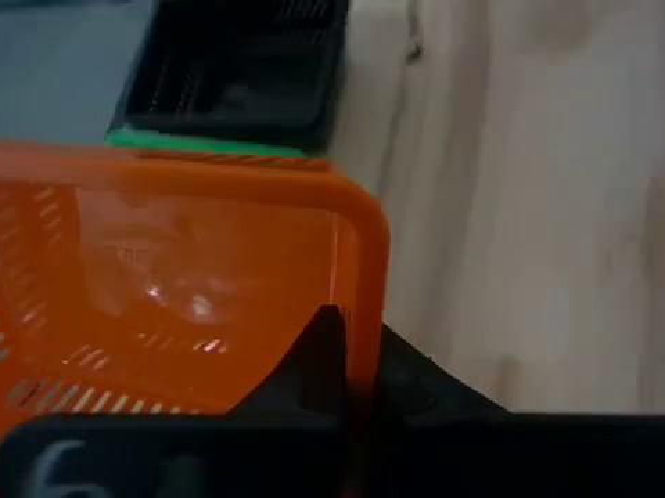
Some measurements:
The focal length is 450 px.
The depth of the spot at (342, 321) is 3.8 inches.
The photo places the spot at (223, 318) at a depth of 6.7 inches.
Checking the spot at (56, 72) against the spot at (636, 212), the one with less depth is the spot at (636, 212).
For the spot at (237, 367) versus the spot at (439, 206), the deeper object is the spot at (439, 206).
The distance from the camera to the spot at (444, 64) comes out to 15.1 inches.
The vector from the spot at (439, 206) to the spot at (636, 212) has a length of 5.0 inches.
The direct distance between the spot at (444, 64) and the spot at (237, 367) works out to 12.6 inches.
